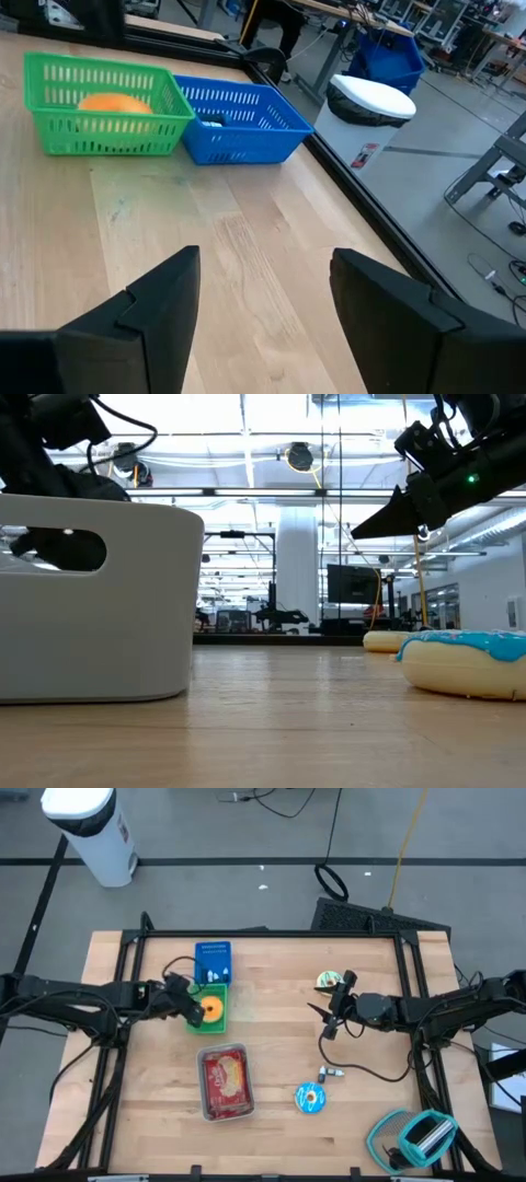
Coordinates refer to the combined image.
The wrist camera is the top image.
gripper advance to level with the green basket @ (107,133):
24.9 centimetres
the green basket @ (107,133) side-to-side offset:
13.0 centimetres left
